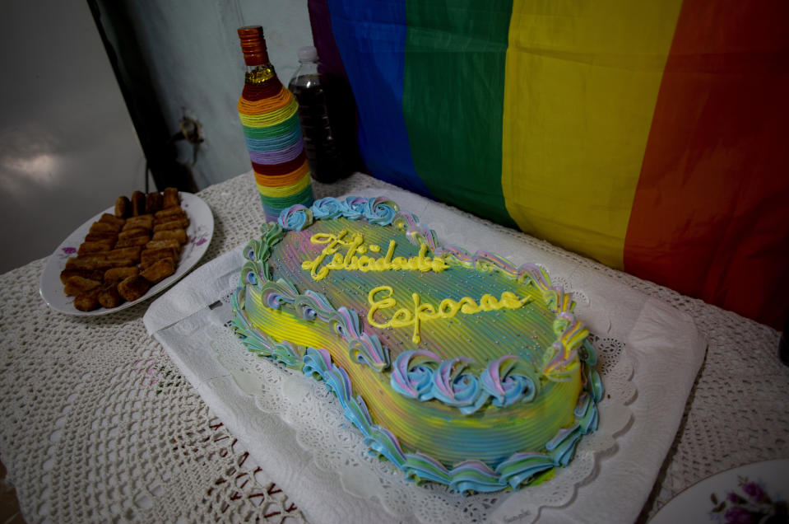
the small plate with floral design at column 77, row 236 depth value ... 0.853 metres.
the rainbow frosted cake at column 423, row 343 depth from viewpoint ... 0.532 metres.
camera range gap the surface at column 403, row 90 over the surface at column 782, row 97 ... 0.297 metres.
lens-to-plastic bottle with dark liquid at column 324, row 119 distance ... 0.902 metres.
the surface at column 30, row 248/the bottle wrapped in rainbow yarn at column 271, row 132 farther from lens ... The surface at column 30, row 248.
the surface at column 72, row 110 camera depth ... 1.238 metres.
